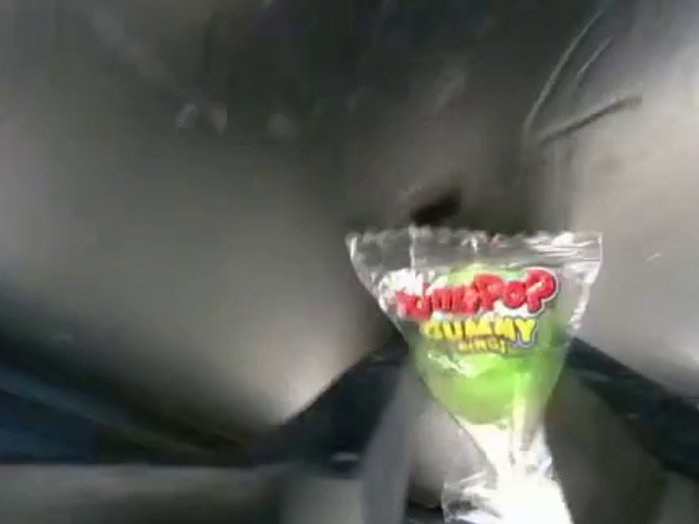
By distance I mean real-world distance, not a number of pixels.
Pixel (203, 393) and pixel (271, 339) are 26 millimetres apart.
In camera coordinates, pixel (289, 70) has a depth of 69 millimetres.
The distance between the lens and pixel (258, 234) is 89 millimetres.
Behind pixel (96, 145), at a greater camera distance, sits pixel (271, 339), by 32 millimetres.
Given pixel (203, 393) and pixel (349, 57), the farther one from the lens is pixel (203, 393).
